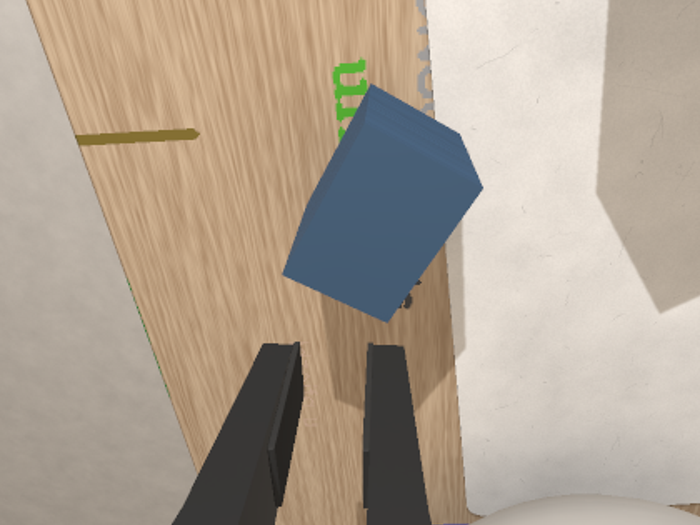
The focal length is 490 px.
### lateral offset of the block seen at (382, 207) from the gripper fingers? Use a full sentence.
In the left-right direction, the block seen at (382, 207) is displaced from the claw by 1.0cm to the right.

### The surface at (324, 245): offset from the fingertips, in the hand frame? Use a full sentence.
The end effector reaches the surface at (324, 245) with its fingertips after moving 0.6cm to the left, 1.2cm up and 3.4cm forward.

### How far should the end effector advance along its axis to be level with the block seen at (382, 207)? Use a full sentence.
The axial distance from the jaws to the block seen at (382, 207) is 3.4cm.

